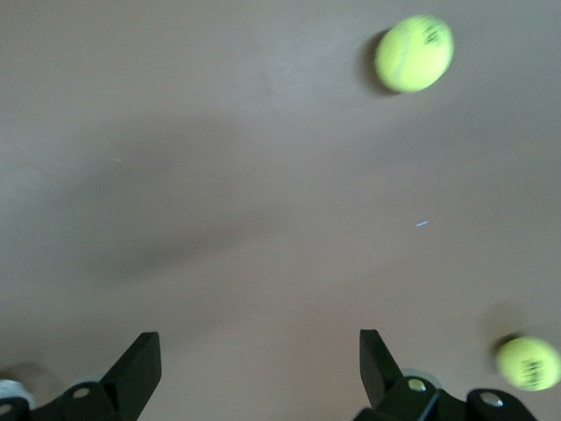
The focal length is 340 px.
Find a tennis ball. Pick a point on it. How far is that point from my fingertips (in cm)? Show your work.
Where the fingertips would meet: at (260, 335), depth ≈ 16.4 cm
Tennis ball: at (415, 52), depth ≈ 31.1 cm
Forward = object depth − fingertip depth = 31.1 − 16.4 = 14.7 cm
Right of the fingertips ≈ 13.4 cm
Down from the fingertips ≈ -20.7 cm
Distance = √(forward² + right² + down²) = √(14.7² + 13.4² + (-20.7)²) = 28.7 cm
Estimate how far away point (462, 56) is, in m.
0.375
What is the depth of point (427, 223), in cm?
42.9
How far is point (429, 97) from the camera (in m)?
0.383
